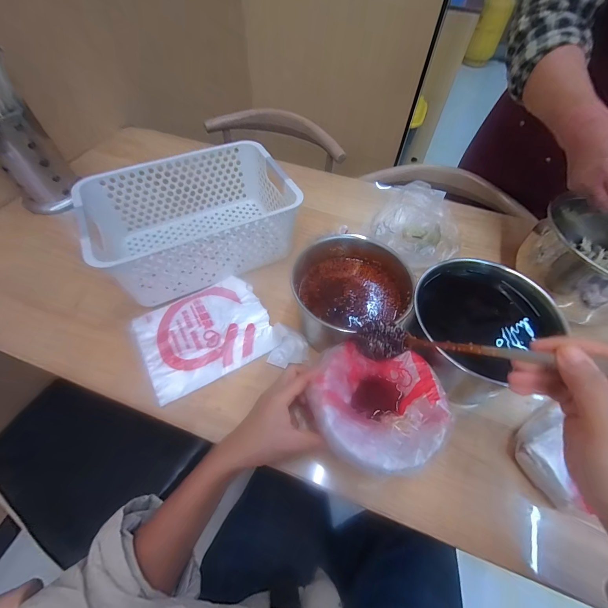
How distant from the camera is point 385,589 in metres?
0.479

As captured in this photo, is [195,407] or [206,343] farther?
[206,343]

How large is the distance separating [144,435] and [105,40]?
1008mm

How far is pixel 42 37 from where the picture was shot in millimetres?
580

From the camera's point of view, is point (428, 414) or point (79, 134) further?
point (79, 134)

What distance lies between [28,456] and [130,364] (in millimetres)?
463

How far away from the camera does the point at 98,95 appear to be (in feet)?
2.255

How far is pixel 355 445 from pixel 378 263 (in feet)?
0.850

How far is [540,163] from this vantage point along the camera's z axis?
1.937 feet

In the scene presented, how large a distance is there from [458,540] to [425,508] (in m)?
0.042

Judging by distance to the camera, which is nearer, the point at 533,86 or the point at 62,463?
the point at 533,86

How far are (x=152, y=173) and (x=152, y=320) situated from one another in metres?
0.248

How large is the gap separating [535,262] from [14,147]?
88.3 cm

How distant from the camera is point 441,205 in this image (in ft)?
1.831

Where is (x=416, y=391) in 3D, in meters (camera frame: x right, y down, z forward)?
(0.131, 0.102, 0.342)

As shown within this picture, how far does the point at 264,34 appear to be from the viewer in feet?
3.539

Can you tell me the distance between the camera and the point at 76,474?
29.24 inches

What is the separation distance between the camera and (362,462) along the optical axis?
0.285 m

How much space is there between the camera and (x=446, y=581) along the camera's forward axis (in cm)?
47.2

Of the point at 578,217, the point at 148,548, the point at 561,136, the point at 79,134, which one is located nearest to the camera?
the point at 148,548

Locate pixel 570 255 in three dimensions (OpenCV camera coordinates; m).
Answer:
(0.378, -0.068, 0.416)

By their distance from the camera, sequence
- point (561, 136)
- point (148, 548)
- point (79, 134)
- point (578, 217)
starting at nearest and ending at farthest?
1. point (148, 548)
2. point (561, 136)
3. point (578, 217)
4. point (79, 134)

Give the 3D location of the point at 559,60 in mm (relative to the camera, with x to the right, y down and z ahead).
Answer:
(362, -345, 415)
